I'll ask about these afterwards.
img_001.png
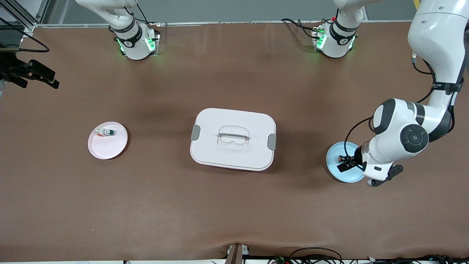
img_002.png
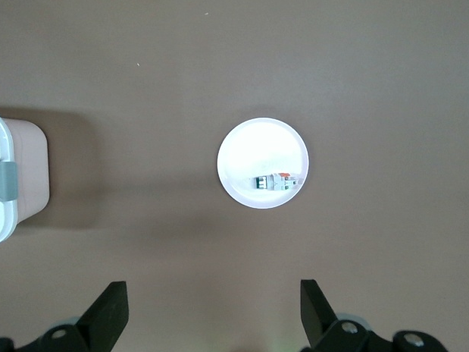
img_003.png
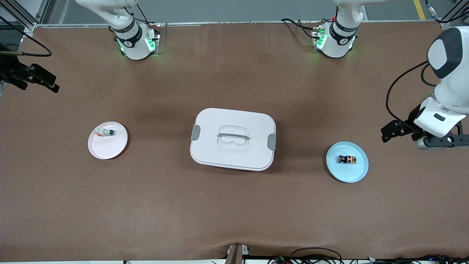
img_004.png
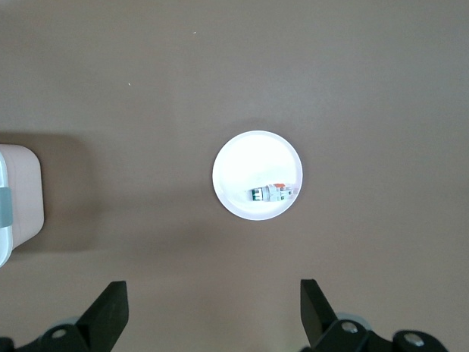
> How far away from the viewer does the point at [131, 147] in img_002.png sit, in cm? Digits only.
61.4
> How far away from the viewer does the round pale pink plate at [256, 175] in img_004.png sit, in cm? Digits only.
61.5
